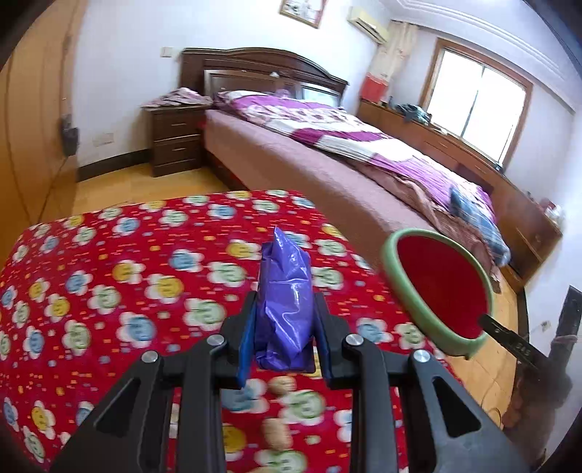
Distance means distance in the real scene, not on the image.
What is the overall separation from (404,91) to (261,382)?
12.328ft

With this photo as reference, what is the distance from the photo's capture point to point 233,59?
55.42 inches

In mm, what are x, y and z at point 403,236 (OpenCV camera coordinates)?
(200, -7, 352)

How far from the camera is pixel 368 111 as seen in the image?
2.78m

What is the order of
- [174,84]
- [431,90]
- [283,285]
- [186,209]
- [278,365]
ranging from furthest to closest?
1. [431,90]
2. [174,84]
3. [186,209]
4. [283,285]
5. [278,365]

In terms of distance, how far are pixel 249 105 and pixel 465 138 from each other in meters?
2.98

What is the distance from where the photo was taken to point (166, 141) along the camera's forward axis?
1.29m

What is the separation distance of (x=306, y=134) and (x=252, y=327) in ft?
3.86

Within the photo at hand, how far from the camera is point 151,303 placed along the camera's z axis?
0.19 meters

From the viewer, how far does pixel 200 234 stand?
10.92 inches

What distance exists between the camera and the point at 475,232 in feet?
1.77

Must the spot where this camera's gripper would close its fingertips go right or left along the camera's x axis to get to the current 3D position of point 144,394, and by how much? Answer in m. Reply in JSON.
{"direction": "left", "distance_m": 0.042}

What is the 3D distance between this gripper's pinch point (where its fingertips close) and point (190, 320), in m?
0.12

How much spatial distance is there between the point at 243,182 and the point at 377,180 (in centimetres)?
74.3

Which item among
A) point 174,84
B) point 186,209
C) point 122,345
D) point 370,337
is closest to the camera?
point 122,345

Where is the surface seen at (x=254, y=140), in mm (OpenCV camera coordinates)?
(-177, -514, 1064)

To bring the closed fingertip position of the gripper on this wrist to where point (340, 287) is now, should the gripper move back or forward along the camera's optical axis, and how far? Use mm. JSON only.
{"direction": "forward", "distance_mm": 125}

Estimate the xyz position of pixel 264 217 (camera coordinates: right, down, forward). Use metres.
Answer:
(-0.036, -0.035, 0.333)

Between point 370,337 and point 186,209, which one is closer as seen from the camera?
point 370,337

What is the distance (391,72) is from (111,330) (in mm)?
3743

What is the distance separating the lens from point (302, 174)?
87.5 centimetres

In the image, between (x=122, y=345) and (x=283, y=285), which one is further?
(x=122, y=345)

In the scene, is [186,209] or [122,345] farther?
[186,209]

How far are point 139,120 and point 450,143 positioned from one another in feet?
10.90

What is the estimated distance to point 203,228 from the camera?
0.29 m

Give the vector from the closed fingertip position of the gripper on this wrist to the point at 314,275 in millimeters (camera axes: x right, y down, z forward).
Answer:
(31, 7, 134)

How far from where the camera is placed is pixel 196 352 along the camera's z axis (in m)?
0.07
